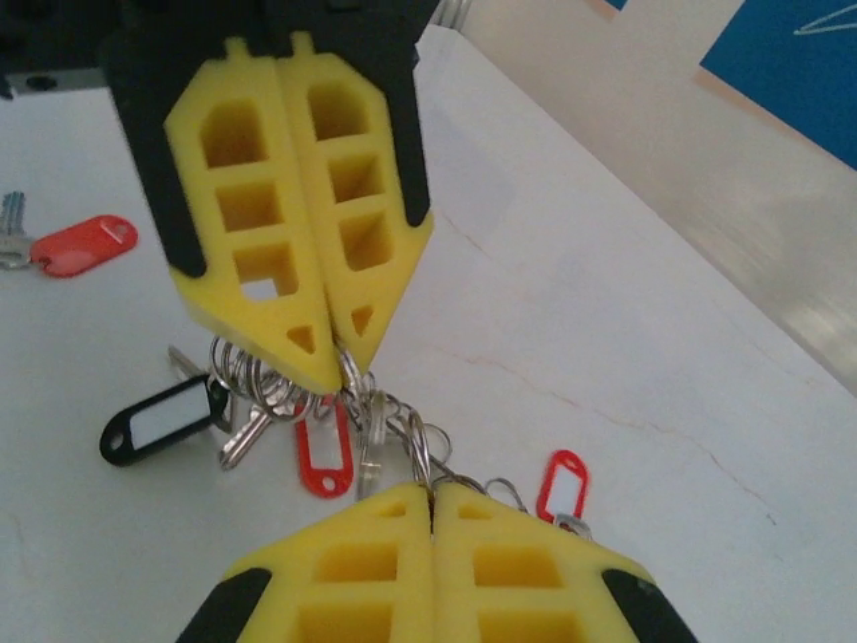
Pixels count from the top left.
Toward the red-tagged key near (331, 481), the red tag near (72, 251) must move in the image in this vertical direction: down.
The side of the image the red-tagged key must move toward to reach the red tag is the left.
